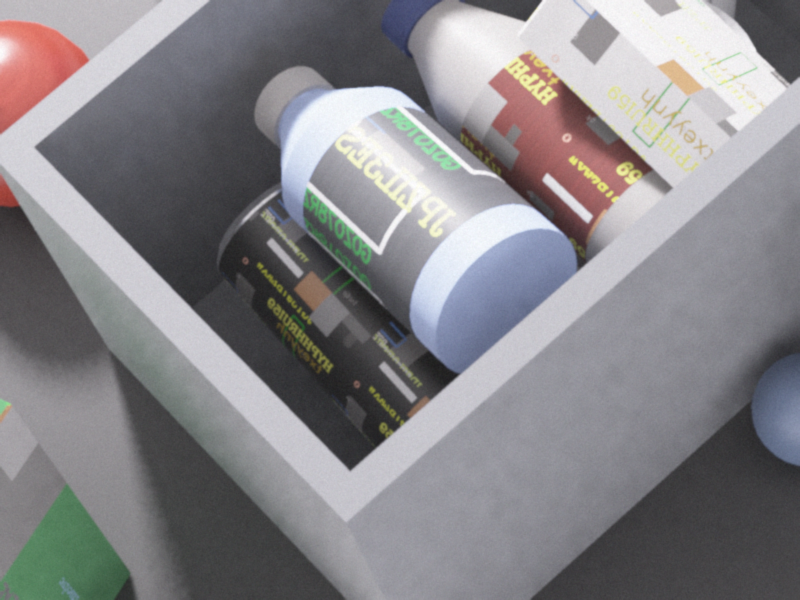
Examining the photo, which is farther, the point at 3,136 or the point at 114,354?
the point at 114,354

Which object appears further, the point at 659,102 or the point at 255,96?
the point at 255,96

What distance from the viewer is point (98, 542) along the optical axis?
3.759 ft

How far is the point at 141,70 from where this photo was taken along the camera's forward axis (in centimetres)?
108.9

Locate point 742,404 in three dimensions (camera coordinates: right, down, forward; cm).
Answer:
(13.1, 4.0, 116.7)

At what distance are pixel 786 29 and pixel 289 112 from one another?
0.234 m

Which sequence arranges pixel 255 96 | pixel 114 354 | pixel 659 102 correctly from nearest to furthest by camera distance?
pixel 659 102, pixel 255 96, pixel 114 354

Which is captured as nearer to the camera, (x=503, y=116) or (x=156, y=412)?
(x=503, y=116)

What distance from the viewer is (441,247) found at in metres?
1.034

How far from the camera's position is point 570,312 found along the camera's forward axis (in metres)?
1.011

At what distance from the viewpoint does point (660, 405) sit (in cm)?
111.1

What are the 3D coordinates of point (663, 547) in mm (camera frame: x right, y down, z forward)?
(99, 93, 1151)

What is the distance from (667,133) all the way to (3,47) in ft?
0.993

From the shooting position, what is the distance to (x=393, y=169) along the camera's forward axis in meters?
1.058

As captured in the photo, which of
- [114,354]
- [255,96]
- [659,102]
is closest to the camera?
[659,102]

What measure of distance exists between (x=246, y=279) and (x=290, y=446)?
0.135m

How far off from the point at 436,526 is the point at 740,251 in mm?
144

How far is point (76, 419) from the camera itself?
121.7 centimetres

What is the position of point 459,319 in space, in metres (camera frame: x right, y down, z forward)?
(0.020, 0.007, 1.039)

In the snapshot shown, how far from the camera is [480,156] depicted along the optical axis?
1.101 meters

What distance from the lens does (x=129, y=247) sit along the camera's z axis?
3.446ft

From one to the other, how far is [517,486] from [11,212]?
29.8cm

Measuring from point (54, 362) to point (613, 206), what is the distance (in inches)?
10.93
